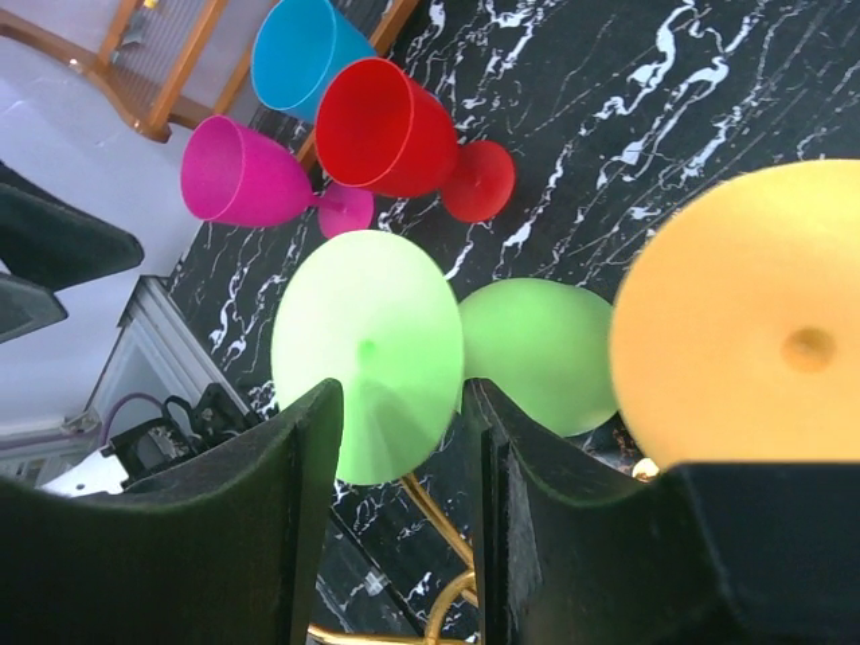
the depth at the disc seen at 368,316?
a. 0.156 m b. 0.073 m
a. 0.156 m
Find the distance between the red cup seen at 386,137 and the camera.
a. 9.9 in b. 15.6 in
b. 15.6 in
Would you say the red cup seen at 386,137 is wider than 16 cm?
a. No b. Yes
a. No
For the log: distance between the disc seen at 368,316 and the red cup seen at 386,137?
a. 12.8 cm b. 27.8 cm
b. 27.8 cm
